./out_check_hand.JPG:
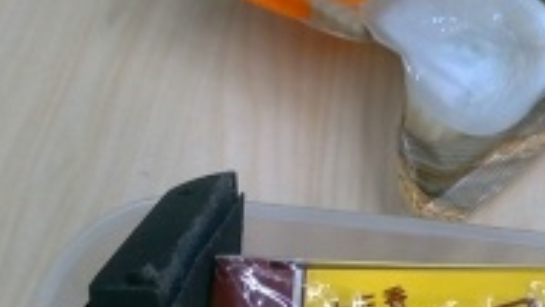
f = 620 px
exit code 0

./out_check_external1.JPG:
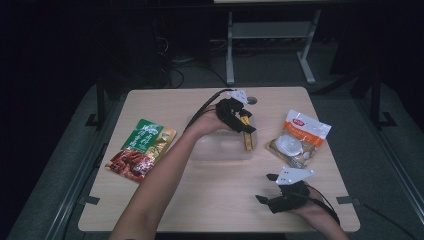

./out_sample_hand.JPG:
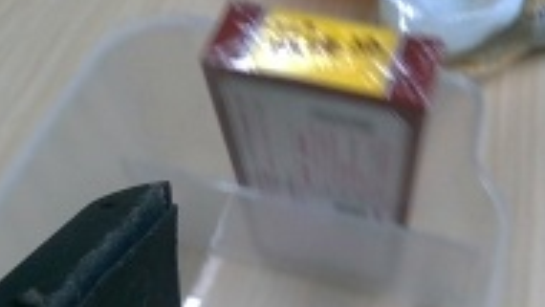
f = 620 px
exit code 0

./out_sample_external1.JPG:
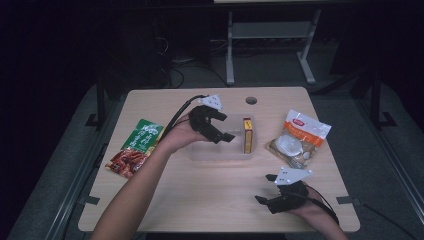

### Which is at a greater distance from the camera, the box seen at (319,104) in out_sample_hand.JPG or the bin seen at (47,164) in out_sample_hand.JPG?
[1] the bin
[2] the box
[1] the bin

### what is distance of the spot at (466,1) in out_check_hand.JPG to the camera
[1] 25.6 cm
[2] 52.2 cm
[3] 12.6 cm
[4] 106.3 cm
[1] 25.6 cm

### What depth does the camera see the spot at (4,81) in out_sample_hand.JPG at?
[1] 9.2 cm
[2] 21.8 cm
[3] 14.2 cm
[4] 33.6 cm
[4] 33.6 cm

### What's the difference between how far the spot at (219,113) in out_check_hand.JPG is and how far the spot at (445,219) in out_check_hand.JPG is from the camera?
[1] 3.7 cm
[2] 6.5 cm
[1] 3.7 cm

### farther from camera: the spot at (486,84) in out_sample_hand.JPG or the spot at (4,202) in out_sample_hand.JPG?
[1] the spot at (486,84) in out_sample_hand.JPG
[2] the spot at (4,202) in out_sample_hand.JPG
[1] the spot at (486,84) in out_sample_hand.JPG

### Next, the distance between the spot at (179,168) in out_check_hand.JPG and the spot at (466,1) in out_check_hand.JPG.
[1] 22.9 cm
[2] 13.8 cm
[2] 13.8 cm

